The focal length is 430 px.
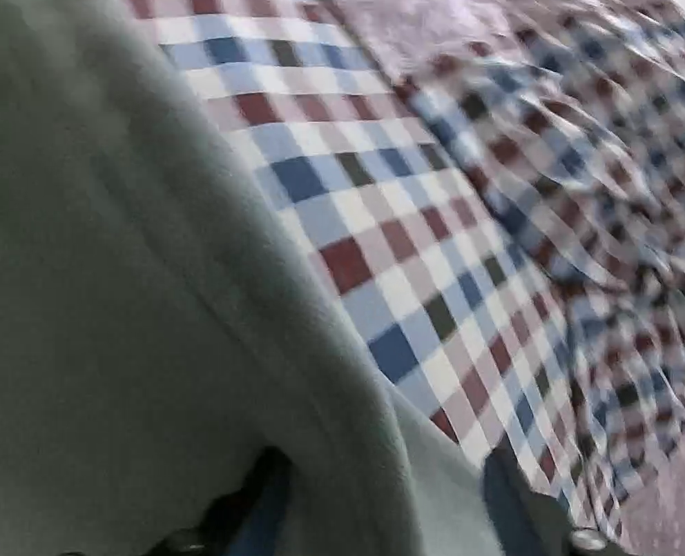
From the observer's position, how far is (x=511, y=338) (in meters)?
0.29

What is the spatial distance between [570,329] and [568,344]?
16 mm

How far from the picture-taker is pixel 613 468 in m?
0.35

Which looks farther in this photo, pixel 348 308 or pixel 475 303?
pixel 475 303

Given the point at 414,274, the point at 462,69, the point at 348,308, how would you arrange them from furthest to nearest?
the point at 462,69, the point at 414,274, the point at 348,308

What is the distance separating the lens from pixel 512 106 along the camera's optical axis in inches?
13.63

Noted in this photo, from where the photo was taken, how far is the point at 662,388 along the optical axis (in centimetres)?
35.9

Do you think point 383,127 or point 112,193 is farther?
point 383,127

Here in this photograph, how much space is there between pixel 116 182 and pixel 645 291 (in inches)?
18.93

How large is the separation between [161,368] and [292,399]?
35 mm

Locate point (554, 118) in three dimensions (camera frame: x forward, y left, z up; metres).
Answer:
(0.353, -0.196, 0.161)

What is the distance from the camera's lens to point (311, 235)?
7.69 inches

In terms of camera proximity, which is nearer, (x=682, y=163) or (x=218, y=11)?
(x=218, y=11)

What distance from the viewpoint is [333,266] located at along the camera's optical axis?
0.645 ft

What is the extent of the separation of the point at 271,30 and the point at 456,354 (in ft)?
0.78

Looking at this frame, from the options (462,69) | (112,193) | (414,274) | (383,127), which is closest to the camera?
(112,193)

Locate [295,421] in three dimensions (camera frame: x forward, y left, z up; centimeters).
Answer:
(9.9, 1.2, -3.5)

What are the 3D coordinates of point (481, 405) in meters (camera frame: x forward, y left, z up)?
(0.231, -0.081, -0.074)

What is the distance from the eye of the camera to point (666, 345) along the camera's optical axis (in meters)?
0.38

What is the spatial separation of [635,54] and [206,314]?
0.55 meters

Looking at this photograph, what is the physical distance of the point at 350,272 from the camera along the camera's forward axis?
201 mm

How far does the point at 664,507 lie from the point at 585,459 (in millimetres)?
210

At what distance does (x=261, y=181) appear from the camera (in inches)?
7.50
